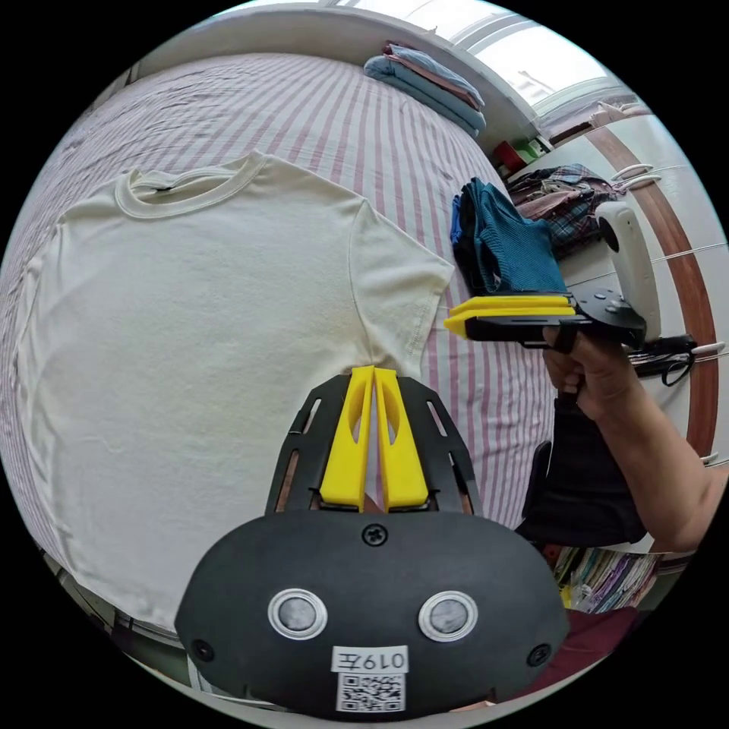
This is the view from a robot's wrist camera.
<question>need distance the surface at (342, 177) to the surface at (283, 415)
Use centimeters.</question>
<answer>35.9 centimeters</answer>
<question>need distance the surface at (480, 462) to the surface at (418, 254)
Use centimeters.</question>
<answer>34.3 centimeters</answer>
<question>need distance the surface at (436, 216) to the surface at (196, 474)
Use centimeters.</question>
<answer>52.7 centimeters</answer>
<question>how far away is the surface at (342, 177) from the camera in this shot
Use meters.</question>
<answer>0.258 meters</answer>
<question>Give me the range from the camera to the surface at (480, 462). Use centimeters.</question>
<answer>30.6 centimeters</answer>
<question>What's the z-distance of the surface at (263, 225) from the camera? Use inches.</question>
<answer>7.9 inches</answer>
